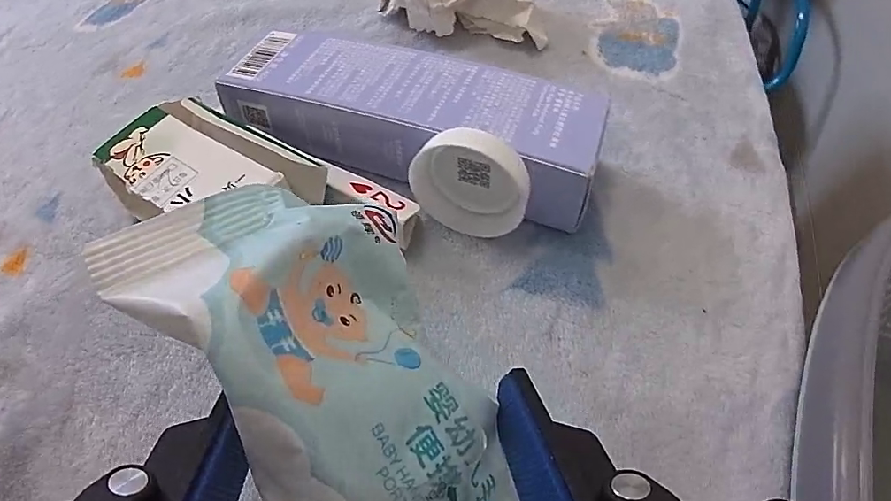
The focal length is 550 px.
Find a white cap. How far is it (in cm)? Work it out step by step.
Pixel: (470, 182)
Endpoints: (425, 145), (521, 220)
Span in the image = √((521 − 425)² + (220 − 145)²) = 122 px
Physical span ≈ 3.9 cm
Depth = focal length × physical span / span in the image = 550 × 3.9 / 122 = 17.6 cm
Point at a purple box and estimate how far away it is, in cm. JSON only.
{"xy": [362, 106], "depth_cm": 18.6}
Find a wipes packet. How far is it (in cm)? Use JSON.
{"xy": [377, 462], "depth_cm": 9.9}
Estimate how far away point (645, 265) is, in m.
0.17
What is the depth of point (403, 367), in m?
0.11
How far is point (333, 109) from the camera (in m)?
0.19
